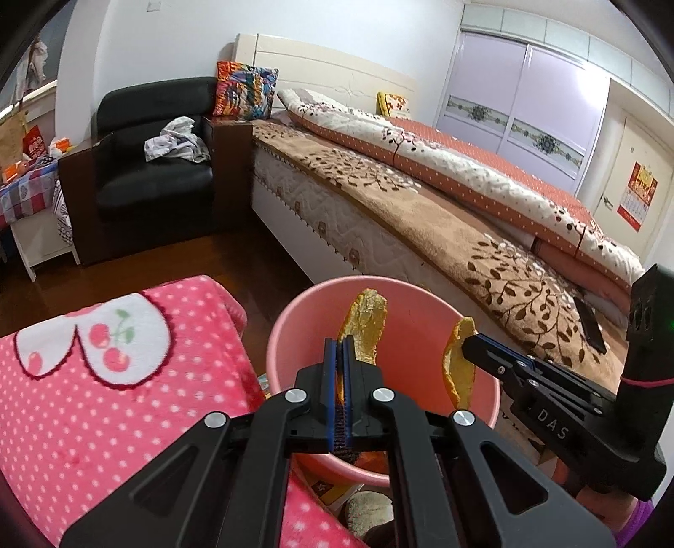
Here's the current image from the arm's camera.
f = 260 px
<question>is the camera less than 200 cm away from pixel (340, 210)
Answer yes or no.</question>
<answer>Yes</answer>
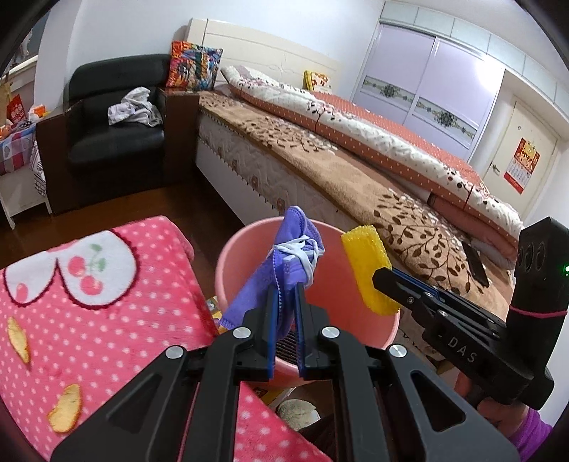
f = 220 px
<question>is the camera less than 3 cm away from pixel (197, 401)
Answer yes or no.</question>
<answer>No</answer>
